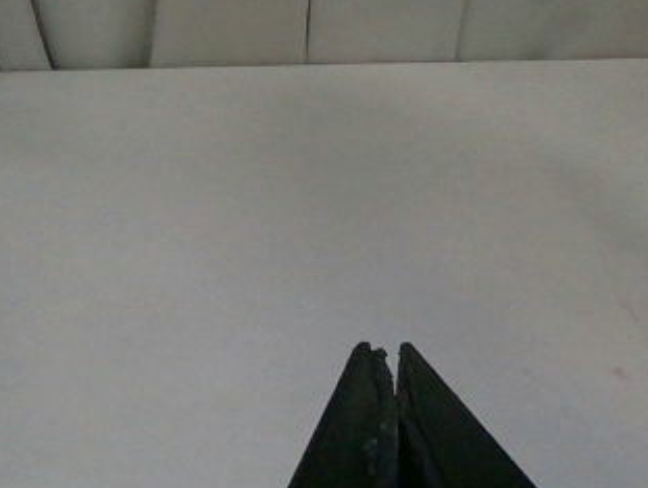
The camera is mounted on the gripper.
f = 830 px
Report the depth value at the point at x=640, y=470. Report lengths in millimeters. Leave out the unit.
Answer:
319
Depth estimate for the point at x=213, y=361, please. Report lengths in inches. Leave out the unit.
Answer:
13.7
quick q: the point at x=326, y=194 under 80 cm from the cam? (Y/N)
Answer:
Y
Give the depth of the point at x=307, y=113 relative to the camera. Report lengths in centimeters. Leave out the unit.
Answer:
52.2
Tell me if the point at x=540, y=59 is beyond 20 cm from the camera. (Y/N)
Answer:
Y
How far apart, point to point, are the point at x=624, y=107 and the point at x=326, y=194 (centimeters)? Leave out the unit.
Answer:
22.8
